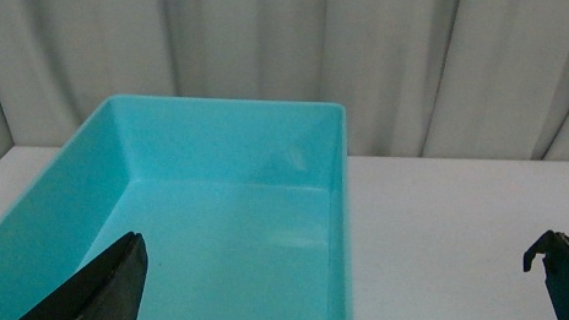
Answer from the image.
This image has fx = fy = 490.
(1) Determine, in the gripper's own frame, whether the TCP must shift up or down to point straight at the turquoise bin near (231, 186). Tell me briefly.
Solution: You'd move down.
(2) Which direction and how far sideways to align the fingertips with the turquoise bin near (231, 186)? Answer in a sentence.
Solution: With respect to the gripper tips, the lateral displacement of the turquoise bin is 0.074 metres to the left.
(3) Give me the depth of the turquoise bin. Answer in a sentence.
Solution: Along the camera's viewing axis, the turquoise bin is 0.532 metres out.
